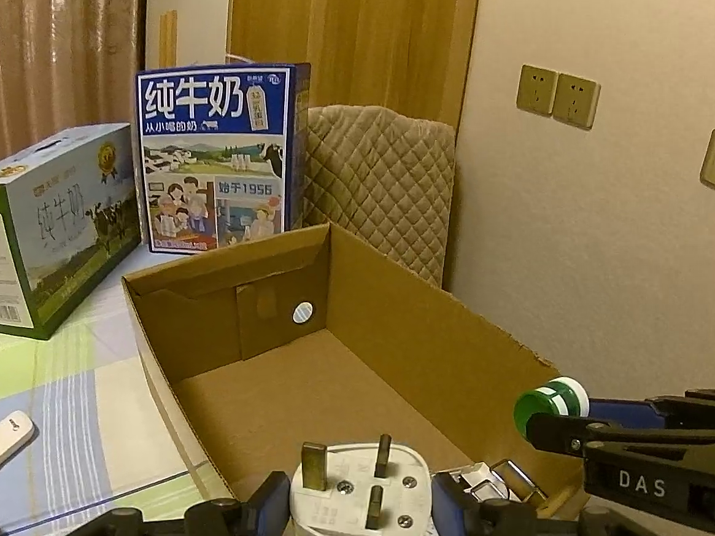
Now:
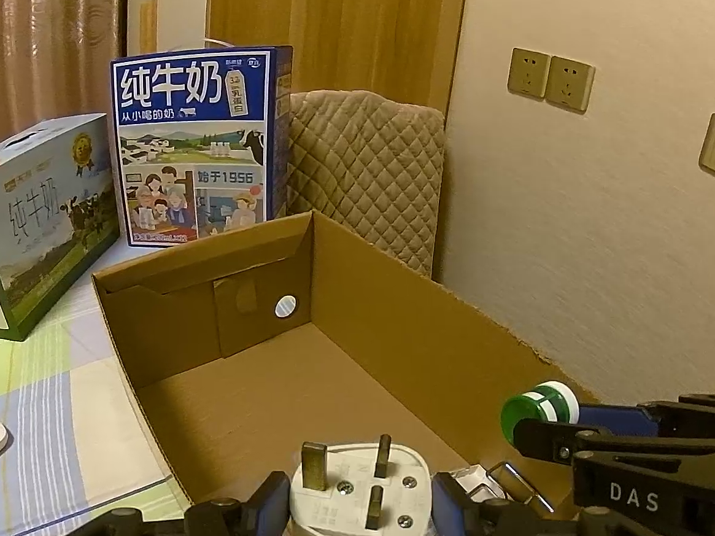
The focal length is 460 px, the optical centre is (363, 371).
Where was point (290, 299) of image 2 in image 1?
[307, 306]
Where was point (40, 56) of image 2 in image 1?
[60, 63]
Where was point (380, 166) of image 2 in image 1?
[392, 180]
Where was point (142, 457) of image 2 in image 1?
[165, 451]
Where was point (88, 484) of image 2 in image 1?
[113, 475]
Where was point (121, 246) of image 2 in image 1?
[143, 252]
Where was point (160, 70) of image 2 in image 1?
[184, 84]
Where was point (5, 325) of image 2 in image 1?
[30, 324]
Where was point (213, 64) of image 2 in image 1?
[235, 80]
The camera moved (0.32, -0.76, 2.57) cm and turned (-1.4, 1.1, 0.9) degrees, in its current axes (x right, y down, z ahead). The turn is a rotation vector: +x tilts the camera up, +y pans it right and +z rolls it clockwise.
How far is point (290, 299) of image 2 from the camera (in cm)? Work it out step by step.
Same point in image 1: (307, 306)
Lens distortion: small
With the camera's turn undone = (307, 306) rotated by (1.4, -1.1, -0.9) degrees = (297, 295)
Disparity in x = 297 - 290 = 7 px, too small to triangulate
Estimated depth ≈ 45.4 cm
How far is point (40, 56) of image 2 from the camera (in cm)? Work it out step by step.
Same point in image 1: (60, 63)
Lens distortion: too large to triangulate
Estimated depth ≈ 79.3 cm
